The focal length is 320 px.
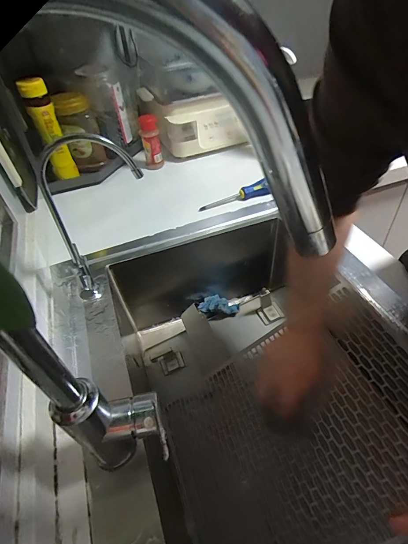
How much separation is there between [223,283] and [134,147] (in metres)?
0.455

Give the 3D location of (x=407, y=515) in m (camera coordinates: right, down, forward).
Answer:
(0.219, 0.262, 0.345)

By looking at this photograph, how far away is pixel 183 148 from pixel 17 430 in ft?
2.402

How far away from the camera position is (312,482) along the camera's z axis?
395 mm

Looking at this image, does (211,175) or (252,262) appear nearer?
(252,262)

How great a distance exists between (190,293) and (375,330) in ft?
1.388

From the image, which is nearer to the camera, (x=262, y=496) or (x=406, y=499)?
(x=406, y=499)

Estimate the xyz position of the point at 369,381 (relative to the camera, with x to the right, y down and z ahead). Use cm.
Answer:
(22.2, 14.6, 42.9)

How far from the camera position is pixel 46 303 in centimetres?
52.1

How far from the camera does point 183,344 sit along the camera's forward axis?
0.700 metres

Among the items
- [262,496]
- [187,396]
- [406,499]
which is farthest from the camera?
[187,396]

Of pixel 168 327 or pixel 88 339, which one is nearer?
pixel 88 339

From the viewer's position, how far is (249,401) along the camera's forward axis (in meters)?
0.503

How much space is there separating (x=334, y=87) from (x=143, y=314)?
23.99 inches

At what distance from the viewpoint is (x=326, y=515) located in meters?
0.376

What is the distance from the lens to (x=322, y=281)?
51.9 centimetres

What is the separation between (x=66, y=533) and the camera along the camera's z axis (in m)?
0.315

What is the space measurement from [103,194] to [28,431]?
0.583 meters

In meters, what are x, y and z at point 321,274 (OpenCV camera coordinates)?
(0.190, 0.005, 0.516)

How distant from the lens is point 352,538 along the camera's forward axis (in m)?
0.362

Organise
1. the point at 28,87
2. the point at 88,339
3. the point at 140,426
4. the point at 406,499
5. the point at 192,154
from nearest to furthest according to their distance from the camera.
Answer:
the point at 140,426, the point at 406,499, the point at 88,339, the point at 28,87, the point at 192,154

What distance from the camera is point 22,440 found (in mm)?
332

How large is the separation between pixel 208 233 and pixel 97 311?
0.885 ft
